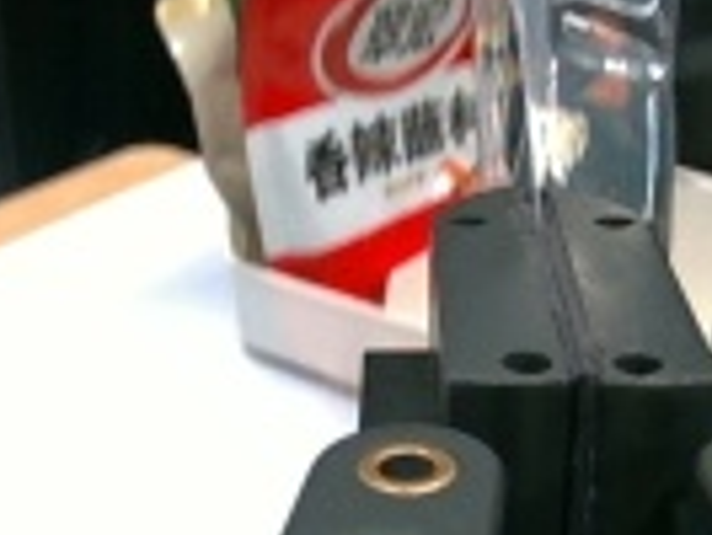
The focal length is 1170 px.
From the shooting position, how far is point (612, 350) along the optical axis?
0.088m

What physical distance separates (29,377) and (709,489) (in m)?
0.473

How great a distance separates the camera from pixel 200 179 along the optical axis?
73.7 centimetres

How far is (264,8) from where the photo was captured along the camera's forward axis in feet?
1.502

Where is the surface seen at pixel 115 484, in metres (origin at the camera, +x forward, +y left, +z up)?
(0.453, 0.092, -0.084)

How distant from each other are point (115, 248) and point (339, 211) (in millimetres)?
178

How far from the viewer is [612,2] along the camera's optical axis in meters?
0.134

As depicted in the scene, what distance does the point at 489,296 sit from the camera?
3.87 inches

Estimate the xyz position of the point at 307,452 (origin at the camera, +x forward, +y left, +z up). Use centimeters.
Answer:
(47.9, 1.9, -7.7)

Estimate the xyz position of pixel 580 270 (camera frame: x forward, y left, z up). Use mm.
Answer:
(102, -20, 0)

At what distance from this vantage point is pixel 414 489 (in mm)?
75

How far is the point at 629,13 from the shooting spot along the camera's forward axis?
13.5 centimetres

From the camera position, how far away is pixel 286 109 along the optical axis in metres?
0.484

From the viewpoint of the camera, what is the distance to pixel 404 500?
74 mm

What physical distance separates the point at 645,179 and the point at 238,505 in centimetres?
33.5
